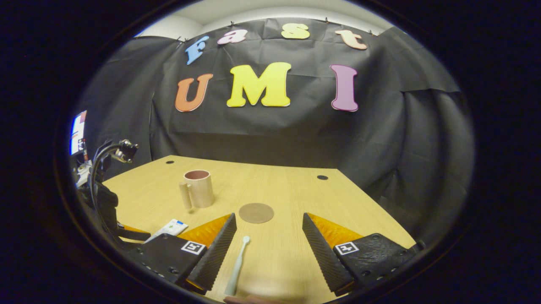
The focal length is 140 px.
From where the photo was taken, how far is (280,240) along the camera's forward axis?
248mm

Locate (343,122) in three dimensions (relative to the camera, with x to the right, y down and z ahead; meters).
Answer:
(0.382, -0.202, 0.628)

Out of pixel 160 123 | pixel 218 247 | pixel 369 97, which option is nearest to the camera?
pixel 218 247

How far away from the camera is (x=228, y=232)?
0.357 ft

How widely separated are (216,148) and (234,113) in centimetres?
26.2

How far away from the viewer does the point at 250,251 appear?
0.21 m

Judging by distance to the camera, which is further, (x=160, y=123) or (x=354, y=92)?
(x=160, y=123)

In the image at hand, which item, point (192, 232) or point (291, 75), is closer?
point (192, 232)

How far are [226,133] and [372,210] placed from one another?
814 millimetres

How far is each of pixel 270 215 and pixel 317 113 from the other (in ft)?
1.91

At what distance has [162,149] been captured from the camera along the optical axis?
32.51 inches

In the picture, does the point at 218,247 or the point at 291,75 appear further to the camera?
the point at 291,75

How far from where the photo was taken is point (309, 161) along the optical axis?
2.418 ft

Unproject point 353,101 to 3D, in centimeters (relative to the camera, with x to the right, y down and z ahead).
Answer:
(43.8, -33.0, 56.6)

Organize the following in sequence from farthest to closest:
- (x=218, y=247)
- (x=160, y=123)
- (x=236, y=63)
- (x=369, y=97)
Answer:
(x=160, y=123), (x=236, y=63), (x=369, y=97), (x=218, y=247)

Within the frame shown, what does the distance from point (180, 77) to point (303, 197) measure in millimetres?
1302

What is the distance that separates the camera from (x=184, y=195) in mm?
268

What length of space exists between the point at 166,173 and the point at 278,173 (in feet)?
1.90

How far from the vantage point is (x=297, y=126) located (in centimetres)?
68.2

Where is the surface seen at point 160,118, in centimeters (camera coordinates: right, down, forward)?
(-90.3, -34.8, 77.7)

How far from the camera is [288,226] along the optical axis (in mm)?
297

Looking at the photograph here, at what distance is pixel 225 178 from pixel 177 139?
1.926ft

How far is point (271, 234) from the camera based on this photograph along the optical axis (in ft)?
0.88
